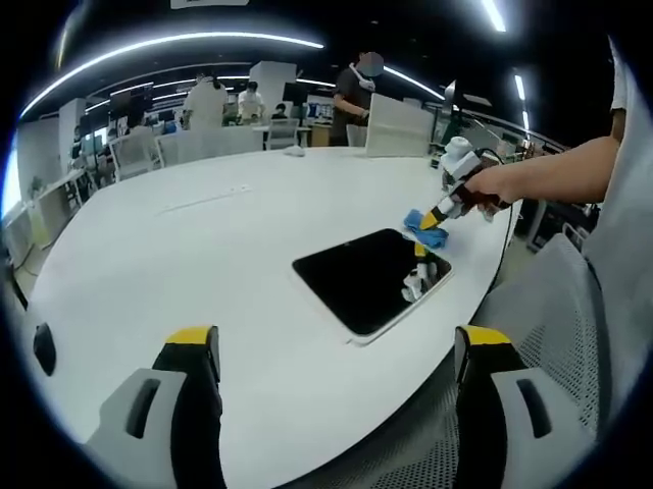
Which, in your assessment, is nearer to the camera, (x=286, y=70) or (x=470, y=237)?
(x=470, y=237)

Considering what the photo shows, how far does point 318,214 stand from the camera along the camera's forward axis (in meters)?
0.486

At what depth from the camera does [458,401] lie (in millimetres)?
66

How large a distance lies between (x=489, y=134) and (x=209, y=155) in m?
6.392

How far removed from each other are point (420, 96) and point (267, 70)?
13.476 feet

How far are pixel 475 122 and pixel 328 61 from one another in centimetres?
429.0

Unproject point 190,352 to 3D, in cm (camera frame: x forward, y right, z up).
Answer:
(7.1, -6.5, -4.8)

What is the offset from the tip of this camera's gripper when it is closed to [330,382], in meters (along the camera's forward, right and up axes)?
(0.058, -0.003, -0.085)

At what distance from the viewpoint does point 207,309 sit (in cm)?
23.6

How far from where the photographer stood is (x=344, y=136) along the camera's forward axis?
154.3cm

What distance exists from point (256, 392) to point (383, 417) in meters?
0.122

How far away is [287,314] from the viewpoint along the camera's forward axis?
0.822 ft

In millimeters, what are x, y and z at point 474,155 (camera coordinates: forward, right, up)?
(316, 259, 166)

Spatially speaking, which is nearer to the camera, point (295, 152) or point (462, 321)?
point (462, 321)

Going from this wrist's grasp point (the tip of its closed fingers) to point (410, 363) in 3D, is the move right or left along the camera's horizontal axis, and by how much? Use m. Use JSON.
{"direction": "right", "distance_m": 0.086}

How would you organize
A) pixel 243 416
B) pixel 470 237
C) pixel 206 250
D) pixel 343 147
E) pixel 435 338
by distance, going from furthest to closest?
1. pixel 343 147
2. pixel 470 237
3. pixel 206 250
4. pixel 435 338
5. pixel 243 416

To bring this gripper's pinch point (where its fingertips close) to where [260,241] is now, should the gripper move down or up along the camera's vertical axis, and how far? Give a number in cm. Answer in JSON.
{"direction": "up", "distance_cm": 5.6}

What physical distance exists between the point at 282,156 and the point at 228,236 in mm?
813

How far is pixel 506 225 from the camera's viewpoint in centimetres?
58.6

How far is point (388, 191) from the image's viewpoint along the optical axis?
0.674 metres

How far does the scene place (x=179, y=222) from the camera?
409 mm

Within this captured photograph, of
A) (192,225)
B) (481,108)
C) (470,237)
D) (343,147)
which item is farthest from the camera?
(481,108)

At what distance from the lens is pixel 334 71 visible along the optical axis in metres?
4.271

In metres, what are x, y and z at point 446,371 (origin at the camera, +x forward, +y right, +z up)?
(0.190, 0.125, -0.143)

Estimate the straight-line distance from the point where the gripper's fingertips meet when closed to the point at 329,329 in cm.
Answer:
12.3

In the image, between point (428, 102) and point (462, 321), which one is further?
point (428, 102)

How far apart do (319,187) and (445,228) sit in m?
0.381
